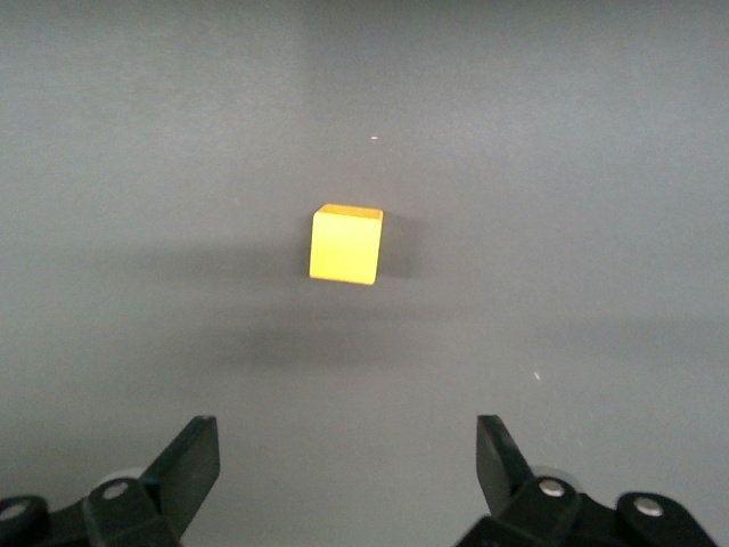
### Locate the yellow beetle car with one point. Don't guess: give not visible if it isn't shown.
not visible

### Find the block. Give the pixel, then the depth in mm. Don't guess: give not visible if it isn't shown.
(x=345, y=244), 327 mm

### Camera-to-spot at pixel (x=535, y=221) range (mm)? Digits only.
368

